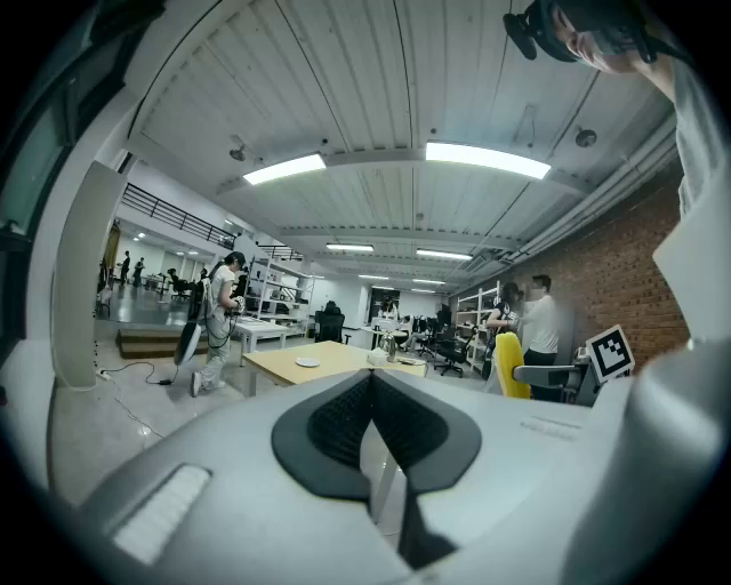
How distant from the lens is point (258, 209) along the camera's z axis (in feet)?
10.333

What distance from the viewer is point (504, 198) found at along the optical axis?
6.210 feet

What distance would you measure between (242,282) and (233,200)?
1.896 metres

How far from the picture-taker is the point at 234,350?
2562 millimetres

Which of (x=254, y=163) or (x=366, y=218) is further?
(x=366, y=218)

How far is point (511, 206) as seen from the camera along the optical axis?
1.974 m

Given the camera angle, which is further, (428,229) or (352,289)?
(352,289)

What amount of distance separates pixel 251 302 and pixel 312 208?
2.665 meters

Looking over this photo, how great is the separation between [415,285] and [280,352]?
497.7 cm

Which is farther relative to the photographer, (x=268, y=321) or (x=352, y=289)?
(x=352, y=289)

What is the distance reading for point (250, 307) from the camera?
3.676 m

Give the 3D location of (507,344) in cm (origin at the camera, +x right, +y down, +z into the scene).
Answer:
(24.0, 10.0, 24.0)

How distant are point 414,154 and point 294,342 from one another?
181.97 inches

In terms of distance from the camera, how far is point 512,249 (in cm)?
284.0

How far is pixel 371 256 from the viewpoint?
5157mm

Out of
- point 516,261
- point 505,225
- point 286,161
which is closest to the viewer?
point 286,161

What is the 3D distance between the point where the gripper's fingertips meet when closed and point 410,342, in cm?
510.2

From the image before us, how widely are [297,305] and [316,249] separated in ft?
6.031

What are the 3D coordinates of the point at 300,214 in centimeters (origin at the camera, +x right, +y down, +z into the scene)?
(-139.7, -151.0, 327.8)

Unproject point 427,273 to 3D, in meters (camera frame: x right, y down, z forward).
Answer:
(1.885, -0.419, 5.265)

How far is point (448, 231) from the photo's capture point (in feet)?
10.340

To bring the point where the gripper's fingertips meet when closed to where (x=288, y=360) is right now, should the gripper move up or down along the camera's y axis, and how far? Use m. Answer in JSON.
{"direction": "down", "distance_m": 0.411}

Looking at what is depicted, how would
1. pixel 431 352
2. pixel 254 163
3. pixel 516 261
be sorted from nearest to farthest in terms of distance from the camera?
pixel 254 163 < pixel 516 261 < pixel 431 352

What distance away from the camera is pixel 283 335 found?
1957 mm

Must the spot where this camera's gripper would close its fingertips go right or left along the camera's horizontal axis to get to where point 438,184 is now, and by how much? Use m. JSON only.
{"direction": "right", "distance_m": 0.923}

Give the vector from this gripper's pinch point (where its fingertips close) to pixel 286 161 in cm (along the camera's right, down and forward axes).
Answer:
(-86.7, -136.5, 135.2)

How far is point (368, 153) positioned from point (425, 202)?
4.033 ft
